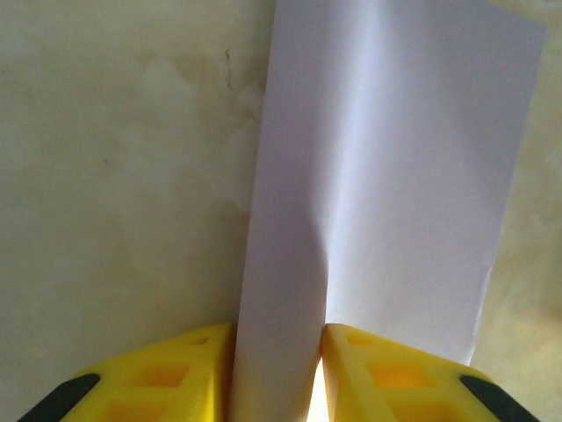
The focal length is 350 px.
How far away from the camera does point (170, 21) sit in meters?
0.077

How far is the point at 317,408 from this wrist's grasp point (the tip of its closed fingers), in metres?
0.027

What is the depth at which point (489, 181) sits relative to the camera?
111 millimetres

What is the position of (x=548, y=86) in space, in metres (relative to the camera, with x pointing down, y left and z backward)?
(-0.042, -0.090, -0.112)

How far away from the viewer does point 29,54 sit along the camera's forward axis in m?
0.071

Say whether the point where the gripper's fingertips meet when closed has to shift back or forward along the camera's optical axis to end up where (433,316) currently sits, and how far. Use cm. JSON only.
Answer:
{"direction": "forward", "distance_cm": 1.9}

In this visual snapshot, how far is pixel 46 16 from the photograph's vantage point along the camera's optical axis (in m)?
0.070

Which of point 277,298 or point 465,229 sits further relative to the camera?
point 465,229

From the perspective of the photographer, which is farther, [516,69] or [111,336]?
[516,69]

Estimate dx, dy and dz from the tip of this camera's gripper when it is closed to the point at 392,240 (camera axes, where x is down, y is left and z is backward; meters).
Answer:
(-0.026, -0.034, -0.009)

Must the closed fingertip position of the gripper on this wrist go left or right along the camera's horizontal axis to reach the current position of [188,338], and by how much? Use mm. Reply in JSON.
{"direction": "left", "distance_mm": 21}

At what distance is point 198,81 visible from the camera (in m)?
0.081

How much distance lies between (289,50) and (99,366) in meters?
0.081

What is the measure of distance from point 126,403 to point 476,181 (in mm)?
112

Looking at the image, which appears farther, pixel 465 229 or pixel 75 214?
pixel 465 229

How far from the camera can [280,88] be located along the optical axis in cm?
8.3

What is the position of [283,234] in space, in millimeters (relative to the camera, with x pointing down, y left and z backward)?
(5, -2, -84)

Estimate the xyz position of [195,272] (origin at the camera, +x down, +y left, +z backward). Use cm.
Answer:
(1.5, 2.0, -8.8)

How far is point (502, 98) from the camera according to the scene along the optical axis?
10.8cm

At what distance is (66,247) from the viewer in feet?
0.257

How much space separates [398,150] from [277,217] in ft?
0.139

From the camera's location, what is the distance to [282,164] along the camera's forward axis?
8.4 centimetres

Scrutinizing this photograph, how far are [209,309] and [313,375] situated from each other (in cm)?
3.2

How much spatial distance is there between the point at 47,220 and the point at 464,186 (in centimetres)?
11.6

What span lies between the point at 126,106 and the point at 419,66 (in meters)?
0.079
